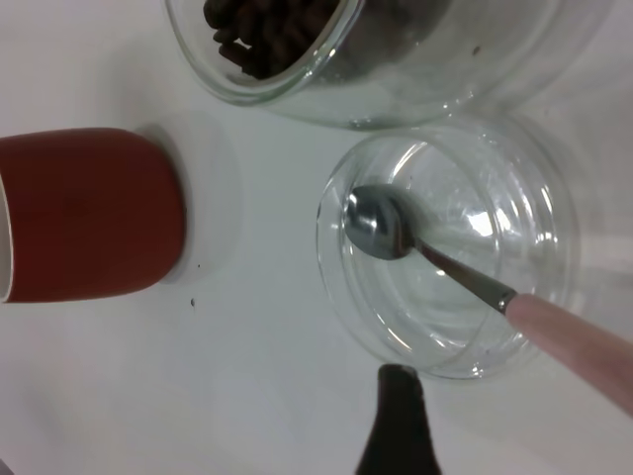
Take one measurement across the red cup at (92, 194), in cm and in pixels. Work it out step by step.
Physical size ≈ 8.9 cm
Opposite edges: (92, 129), (92, 298)
Size in the image = 298 − 129 = 169 px
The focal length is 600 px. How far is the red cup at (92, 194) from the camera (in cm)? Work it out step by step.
Distance = focal length × physical size / size in the image = 600 × 8.9 / 169 = 31.6 cm
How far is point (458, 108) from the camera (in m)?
0.19
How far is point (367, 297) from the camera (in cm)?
23.3
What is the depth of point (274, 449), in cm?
29.7
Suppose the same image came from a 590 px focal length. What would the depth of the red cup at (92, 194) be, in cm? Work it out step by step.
Distance = focal length × physical size / size in the image = 590 × 8.9 / 169 = 31.1 cm
